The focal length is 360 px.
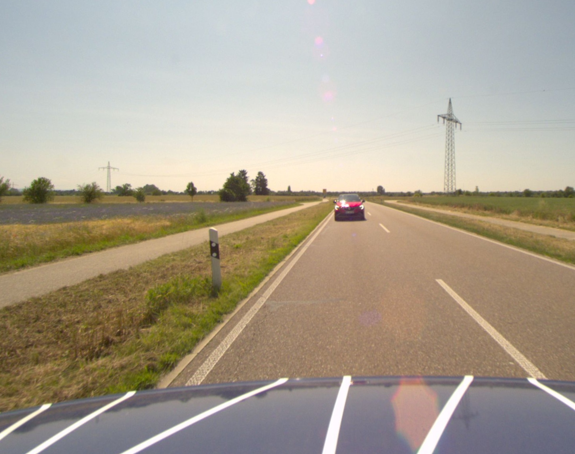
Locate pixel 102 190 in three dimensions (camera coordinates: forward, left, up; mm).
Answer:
(77446, 34951, 7576)

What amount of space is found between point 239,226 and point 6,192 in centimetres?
6627

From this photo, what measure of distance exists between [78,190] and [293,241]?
73340 mm

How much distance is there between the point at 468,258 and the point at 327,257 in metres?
3.57

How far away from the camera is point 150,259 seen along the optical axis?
11194 mm

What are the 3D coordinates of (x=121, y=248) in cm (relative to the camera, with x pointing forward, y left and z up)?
(1389, 559, -68)

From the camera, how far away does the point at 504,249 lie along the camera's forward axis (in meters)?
9.26

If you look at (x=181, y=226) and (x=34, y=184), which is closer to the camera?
(x=181, y=226)

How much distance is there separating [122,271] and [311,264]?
457cm

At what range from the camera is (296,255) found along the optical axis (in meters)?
10.4

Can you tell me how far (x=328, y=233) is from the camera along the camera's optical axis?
15466 mm

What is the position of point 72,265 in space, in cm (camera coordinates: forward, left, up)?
(1110, 567, -98)

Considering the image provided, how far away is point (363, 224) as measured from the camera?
19.0 meters

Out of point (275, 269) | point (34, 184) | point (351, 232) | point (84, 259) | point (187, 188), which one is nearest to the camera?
point (275, 269)

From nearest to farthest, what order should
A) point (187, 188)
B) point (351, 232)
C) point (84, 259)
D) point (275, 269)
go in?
point (275, 269) < point (84, 259) < point (351, 232) < point (187, 188)

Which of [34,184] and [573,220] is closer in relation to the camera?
[573,220]

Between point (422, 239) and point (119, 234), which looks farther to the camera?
point (119, 234)

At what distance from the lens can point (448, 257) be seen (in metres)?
8.71

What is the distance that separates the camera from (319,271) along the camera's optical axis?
7871 mm

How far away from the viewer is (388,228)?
637 inches

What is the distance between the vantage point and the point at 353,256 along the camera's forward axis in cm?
958

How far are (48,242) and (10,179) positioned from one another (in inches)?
2776

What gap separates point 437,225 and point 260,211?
66.6 feet
